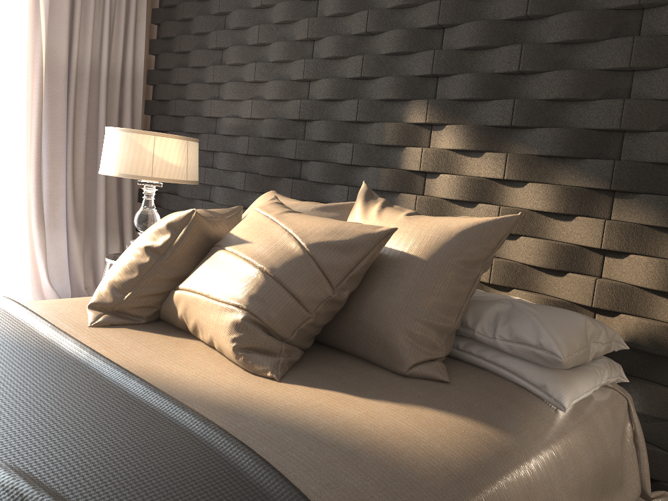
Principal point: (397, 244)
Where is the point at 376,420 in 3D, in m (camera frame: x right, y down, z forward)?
(-0.05, 0.38, 1.25)

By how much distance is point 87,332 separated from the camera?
160cm

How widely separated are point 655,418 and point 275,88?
231 cm

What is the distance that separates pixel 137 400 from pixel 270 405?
0.87 ft

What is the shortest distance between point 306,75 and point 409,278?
163cm

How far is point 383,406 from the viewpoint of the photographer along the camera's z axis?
1.32m

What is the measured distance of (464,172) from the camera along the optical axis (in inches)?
90.7

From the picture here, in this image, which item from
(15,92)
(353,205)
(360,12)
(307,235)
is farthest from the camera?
(15,92)

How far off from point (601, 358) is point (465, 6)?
144cm

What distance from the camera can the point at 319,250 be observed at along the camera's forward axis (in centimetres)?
154

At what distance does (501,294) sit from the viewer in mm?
2202

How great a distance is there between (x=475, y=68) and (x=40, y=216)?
8.92 ft

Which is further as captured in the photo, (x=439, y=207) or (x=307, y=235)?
(x=439, y=207)

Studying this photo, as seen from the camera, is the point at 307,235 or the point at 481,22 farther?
the point at 481,22

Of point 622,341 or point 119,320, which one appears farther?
point 622,341

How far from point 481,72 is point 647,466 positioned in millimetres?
1505

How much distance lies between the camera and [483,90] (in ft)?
7.25

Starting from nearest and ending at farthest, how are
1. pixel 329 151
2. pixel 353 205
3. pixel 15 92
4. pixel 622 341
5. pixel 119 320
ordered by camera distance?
pixel 119 320 < pixel 622 341 < pixel 353 205 < pixel 329 151 < pixel 15 92

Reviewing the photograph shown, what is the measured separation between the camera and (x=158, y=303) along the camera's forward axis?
1.75 m

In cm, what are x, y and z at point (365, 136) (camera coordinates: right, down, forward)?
(-14, -50, 265)

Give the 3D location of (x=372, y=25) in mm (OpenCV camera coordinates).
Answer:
(-108, -983, 2568)

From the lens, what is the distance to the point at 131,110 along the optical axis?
12.7ft

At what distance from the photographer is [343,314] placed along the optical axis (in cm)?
166
